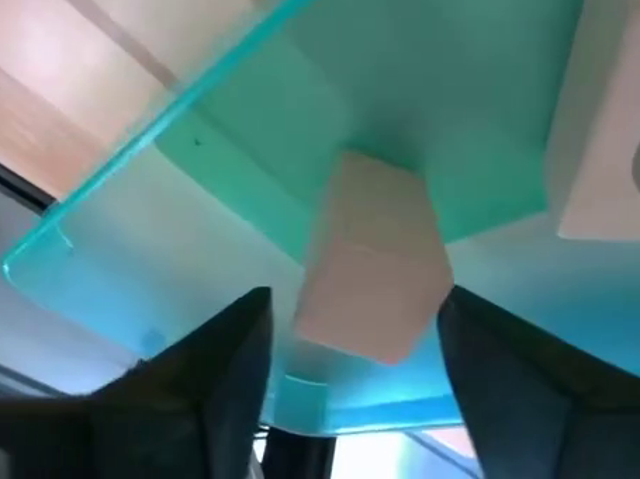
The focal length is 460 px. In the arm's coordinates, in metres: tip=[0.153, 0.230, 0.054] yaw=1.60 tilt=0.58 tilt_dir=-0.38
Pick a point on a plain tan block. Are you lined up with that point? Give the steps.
Plain tan block: at (373, 266)
Where the gripper would land: (356, 306)
Error right in the picture ≈ 0.002 m
Error up in the picture ≈ 0.016 m
Picture right, in the arm's axes = (cos(yaw), sin(yaw)) = (cos(1.60), sin(1.60)) = (-0.029, 1.000)
Picture up, in the arm's axes = (-sin(yaw), cos(yaw)) = (-1.000, -0.029)
Move = error right * picture right + error up * picture up = 0.002 * (-0.029, 1.000) + 0.016 * (-1.000, -0.029) = (-0.016, 0.002) m
Goal = tip + move = (0.153, 0.230) + (-0.016, 0.002) = (0.137, 0.232) m
Distance to move = sqrt((-0.016)^2 + 0.002^2) = 0.016 m
Lined up (within 0.02 m)? 0.016 < 0.02, so yes
